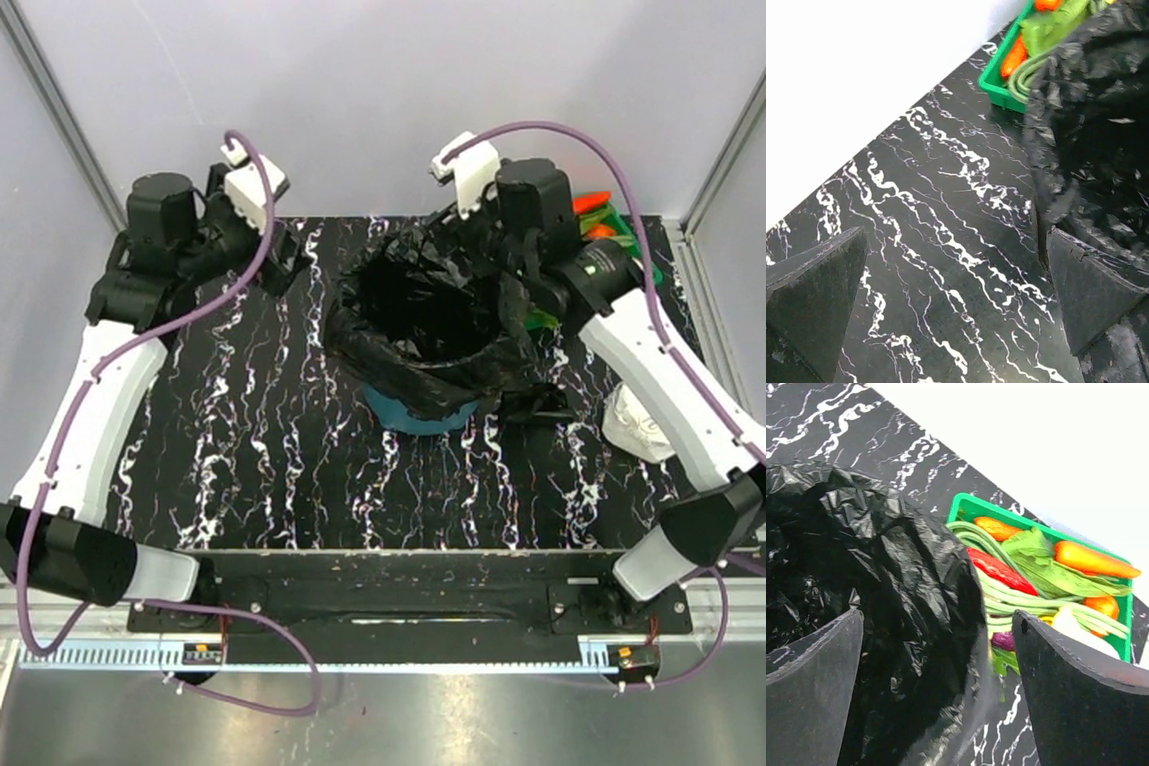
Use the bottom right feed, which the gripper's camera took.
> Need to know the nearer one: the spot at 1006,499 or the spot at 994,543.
spot at 994,543
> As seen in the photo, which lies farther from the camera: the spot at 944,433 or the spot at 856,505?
spot at 944,433
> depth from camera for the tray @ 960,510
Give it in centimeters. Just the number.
53.0
